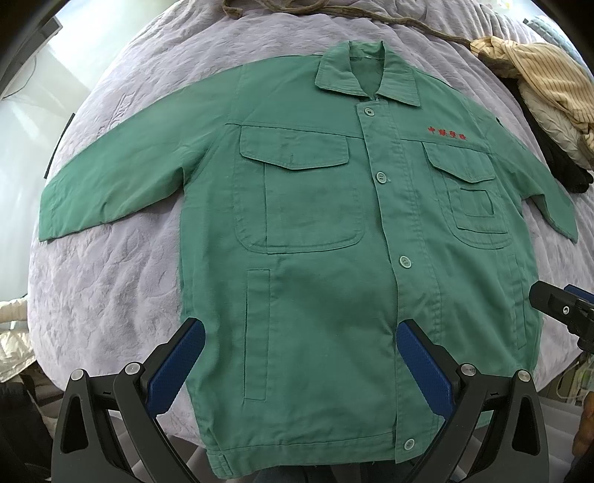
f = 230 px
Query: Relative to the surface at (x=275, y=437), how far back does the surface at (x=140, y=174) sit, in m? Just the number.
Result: 0.08
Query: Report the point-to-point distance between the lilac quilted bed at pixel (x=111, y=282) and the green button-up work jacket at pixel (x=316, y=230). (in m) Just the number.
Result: 0.29
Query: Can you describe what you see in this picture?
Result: I see a green button-up jacket with red lettering on its chest spread out on a pale, fluffy surface, with black and blue gripper fingers at the bottom of the view.
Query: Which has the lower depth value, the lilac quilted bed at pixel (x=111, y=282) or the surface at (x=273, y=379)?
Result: surface at (x=273, y=379)
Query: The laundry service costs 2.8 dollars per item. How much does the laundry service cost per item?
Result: It costs 2.8 dollars per item.
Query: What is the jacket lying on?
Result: A pale, fluffy, quilted surface
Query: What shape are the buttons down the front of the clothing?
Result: Round
